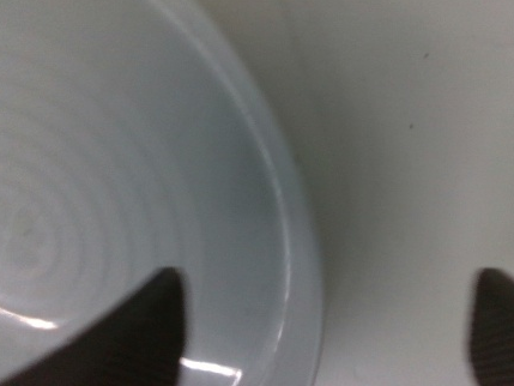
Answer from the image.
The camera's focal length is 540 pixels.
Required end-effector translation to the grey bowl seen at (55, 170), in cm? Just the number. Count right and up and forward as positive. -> [-7.2, +1.9, +3.8]
